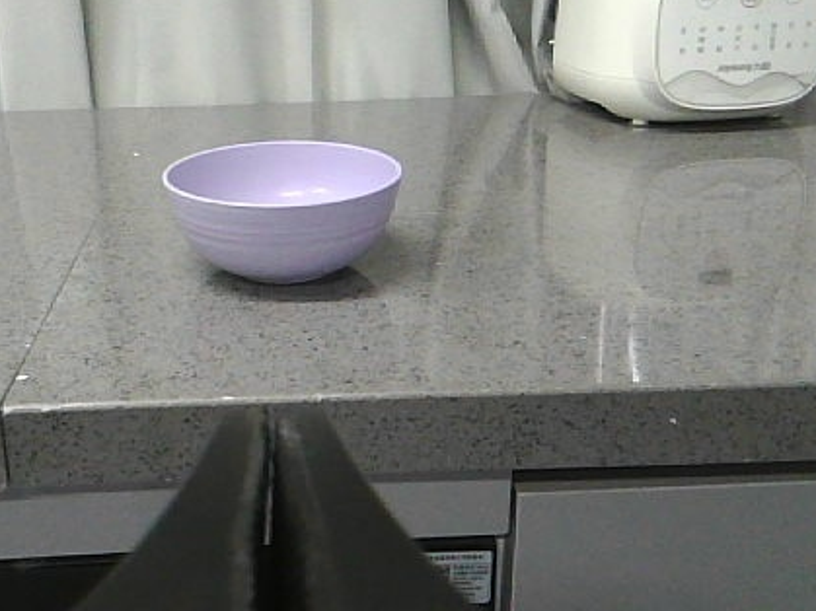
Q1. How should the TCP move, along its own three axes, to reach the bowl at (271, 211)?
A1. 0.3 cm to the right / 9.0 cm down / 35.2 cm forward

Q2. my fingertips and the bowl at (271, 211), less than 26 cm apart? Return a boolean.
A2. False

